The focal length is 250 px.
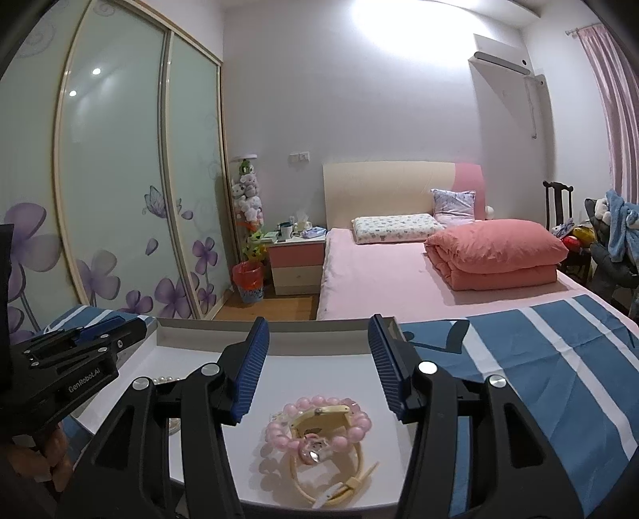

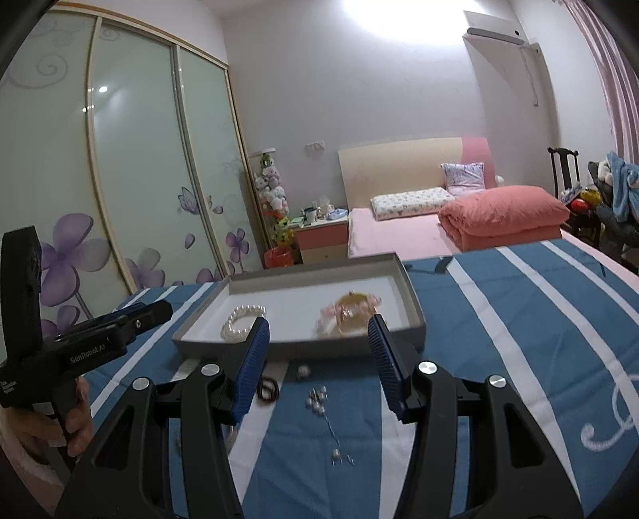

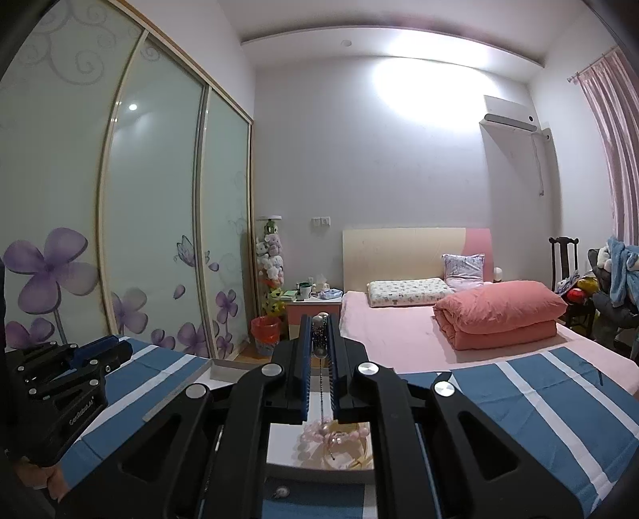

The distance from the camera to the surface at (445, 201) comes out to 206 centimeters.
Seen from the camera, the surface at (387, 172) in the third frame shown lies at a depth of 213 centimeters.
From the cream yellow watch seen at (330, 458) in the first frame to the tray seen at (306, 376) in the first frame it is 12 centimeters.
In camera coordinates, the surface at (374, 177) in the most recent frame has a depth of 215 centimeters.
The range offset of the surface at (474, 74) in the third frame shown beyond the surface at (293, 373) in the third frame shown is 176 centimeters.
